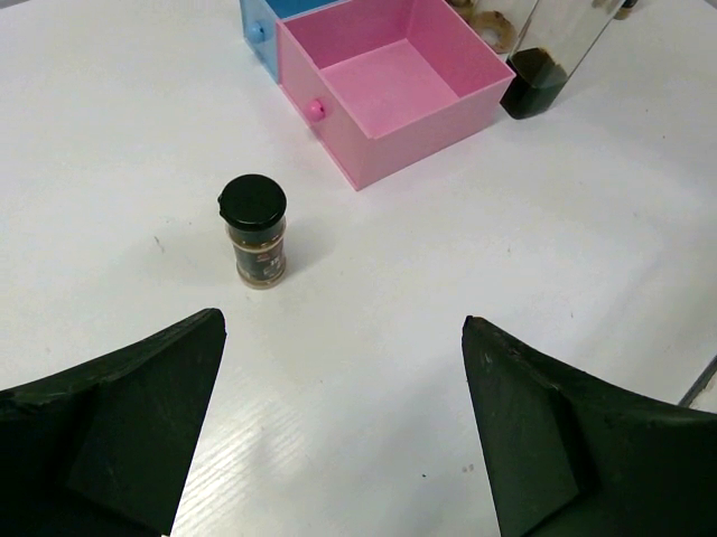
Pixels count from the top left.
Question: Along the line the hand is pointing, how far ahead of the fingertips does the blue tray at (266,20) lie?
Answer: Roughly 13.6in ahead of the tips.

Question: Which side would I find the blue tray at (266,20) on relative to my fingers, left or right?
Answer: Left!

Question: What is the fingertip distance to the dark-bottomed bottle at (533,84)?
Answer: Roughly 15.5in.

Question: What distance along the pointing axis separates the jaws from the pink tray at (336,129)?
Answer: Approx. 10.1in.

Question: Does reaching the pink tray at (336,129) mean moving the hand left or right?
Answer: Pretty sure it's left.

